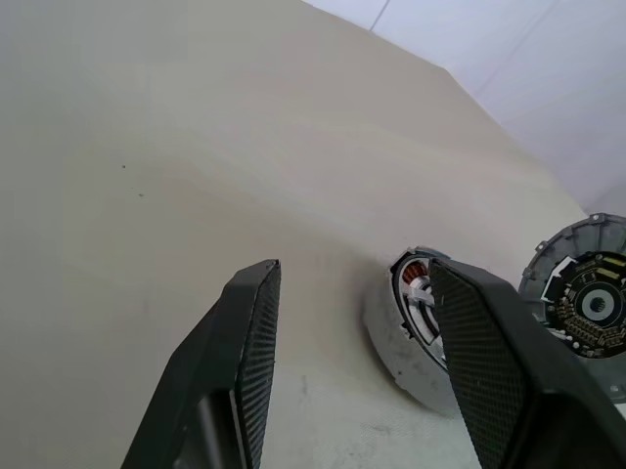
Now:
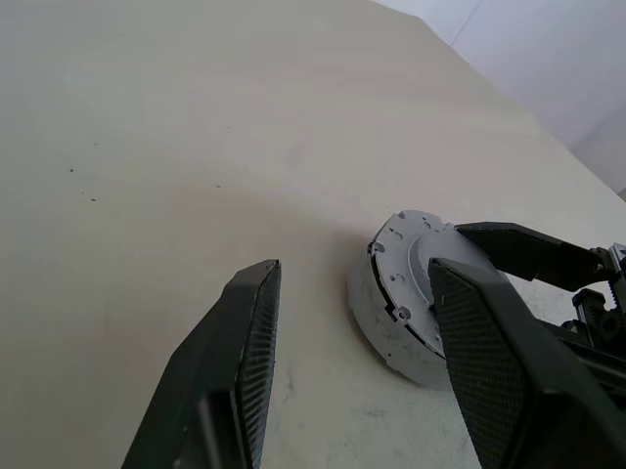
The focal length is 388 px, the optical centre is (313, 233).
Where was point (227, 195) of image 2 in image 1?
[258, 211]
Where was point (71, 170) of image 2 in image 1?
[124, 173]
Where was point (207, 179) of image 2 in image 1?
[242, 194]
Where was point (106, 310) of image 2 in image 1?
[144, 299]
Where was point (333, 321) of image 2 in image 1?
[347, 337]
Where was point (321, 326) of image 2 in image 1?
[336, 340]
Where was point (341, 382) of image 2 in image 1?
[351, 395]
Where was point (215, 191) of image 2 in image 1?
[248, 206]
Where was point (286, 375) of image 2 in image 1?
[300, 381]
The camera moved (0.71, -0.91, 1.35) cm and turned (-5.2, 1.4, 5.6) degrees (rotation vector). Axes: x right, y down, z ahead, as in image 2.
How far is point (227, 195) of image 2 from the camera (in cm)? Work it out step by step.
Match in image 1: (258, 211)
Lens distortion: small
With the camera's turn undone = (258, 211) rotated by (5.2, -1.4, -5.6) degrees = (244, 181)
Shift in x = 244 − 227 = 17 px
Pixels from centre = 244 − 313 = -69 px
Depth = (focal length × move right − pixels from centre × move ahead) / shift = (388 × 0.71 − (-69) × 1.35) / 17 = (275.48 − (-93.15)) / 17 = 368.63 / 17 = 21.7 cm
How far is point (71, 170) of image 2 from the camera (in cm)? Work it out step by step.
Match in image 1: (124, 173)
Lens distortion: small
With the camera's turn undone = (124, 173) rotated by (5.2, -1.4, -5.6) degrees = (102, 155)
Shift in x = 102 − 71 = 31 px
Pixels from centre = 102 − 313 = -211 px
Depth = (focal length × move right − pixels from centre × move ahead) / shift = (388 × 0.71 − (-211) × 1.35) / 31 = (275.48 − (-284.85)) / 31 = 560.33 / 31 = 18.1 cm
